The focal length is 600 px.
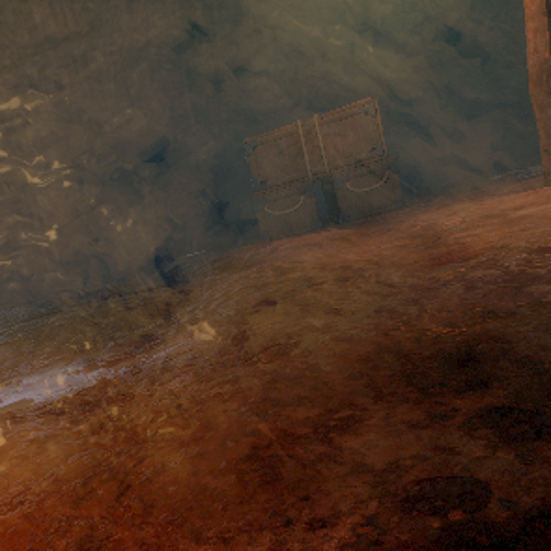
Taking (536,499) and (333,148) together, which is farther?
(333,148)

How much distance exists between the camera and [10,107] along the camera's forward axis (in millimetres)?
11794

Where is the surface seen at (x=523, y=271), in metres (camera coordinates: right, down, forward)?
(1.31, 0.02, 3.68)

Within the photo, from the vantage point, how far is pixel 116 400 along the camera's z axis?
114 inches

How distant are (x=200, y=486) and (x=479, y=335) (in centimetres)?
146

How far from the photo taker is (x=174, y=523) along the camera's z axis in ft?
5.47

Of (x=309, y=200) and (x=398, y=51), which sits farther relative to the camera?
(x=398, y=51)

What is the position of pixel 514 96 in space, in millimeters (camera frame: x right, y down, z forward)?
(4178, -3138, 12769)

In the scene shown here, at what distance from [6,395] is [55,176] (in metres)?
9.11

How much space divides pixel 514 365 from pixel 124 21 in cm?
1158

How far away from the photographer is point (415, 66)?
43.1 feet

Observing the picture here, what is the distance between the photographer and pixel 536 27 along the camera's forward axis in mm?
7325

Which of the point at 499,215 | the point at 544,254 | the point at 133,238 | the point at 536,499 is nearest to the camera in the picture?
the point at 536,499

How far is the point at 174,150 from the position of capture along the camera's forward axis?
46.1 ft

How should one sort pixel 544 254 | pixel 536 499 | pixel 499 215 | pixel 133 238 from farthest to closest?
pixel 133 238
pixel 499 215
pixel 544 254
pixel 536 499

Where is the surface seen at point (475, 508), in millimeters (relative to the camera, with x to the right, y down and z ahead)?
(468, 569, 1493)

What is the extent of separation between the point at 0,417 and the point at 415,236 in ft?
15.0

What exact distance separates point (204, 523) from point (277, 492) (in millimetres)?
249

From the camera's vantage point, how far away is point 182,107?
45.5 feet

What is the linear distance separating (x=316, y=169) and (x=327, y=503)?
8.85m

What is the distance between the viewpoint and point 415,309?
330cm

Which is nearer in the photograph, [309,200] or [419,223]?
[419,223]

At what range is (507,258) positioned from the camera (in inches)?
159
